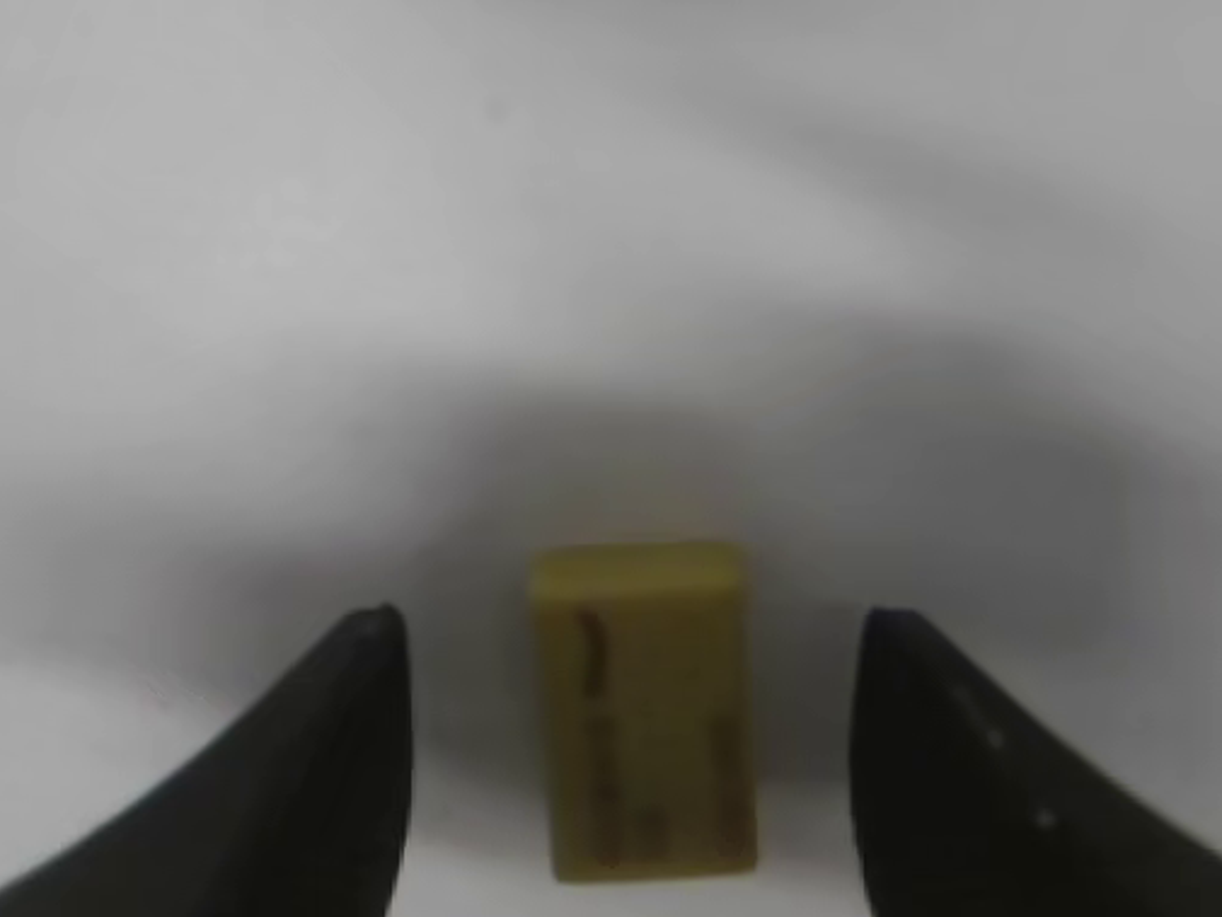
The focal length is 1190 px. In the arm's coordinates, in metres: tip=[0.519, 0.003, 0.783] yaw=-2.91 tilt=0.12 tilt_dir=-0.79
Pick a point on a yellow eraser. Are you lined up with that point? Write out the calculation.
Yellow eraser: pixel (642, 712)
Going straight down, the gripper lands at: (624, 694)
Error right in the image ≈ 0.002 m
Error up in the image ≈ 0.001 m
Image right, in the arm's axes = (cos(yaw), sin(yaw)) = (cos(-2.91), sin(-2.91)) = (-0.973, -0.230)
Image up, in the arm's axes = (-sin(yaw), cos(yaw)) = (0.230, -0.973)
Move = error right * image right + error up * image up = 0.002 * (-0.973, -0.230) + 0.001 * (0.230, -0.973) = (-0.002, -0.001) m
New position = tip + move = (0.519, 0.003) + (-0.002, -0.001) = (0.517, 0.002) m
Length of the move = sqrt((-0.002)^2 + (-0.001)^2) = 0.002 m
Lined up (within 0.02 m)? 0.002 < 0.02, so yes
